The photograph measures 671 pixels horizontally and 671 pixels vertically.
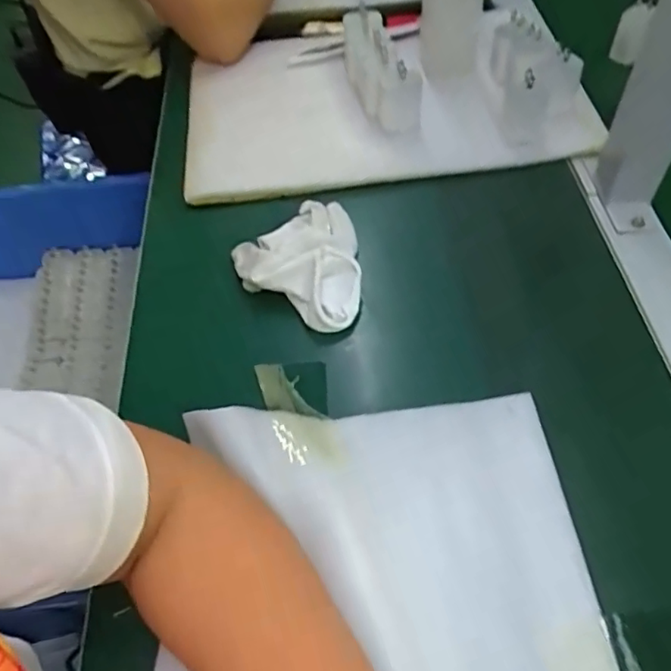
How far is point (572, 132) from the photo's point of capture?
0.614 metres

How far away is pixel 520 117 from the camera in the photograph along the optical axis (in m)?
0.564

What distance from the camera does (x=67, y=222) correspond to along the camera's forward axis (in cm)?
75.8

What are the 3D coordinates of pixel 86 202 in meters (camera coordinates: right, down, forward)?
(-0.306, -0.163, 0.732)

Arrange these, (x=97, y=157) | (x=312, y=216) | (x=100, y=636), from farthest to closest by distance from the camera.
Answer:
(x=97, y=157), (x=312, y=216), (x=100, y=636)

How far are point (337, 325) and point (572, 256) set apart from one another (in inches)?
7.96

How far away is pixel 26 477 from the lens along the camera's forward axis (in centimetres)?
25.3

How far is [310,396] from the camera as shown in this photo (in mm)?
441

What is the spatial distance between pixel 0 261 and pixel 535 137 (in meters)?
0.695

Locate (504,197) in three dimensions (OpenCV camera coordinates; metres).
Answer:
(0.148, -0.120, 0.519)

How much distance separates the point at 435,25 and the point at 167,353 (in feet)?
1.479

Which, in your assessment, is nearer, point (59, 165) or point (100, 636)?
point (100, 636)

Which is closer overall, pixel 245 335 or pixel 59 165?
pixel 245 335

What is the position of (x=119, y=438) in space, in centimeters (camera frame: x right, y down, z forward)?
(-10.8, 5.1, 29.7)

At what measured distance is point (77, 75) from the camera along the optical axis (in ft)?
2.438

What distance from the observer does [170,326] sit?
1.716 feet

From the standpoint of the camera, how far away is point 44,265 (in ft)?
2.616

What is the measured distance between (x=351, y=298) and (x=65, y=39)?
0.504 meters

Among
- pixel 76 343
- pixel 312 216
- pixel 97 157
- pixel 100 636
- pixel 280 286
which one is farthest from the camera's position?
pixel 97 157

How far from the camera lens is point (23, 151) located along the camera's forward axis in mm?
1105

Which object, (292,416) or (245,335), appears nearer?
(292,416)

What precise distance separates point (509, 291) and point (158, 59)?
0.524 metres

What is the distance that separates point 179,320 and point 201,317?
2.0 cm
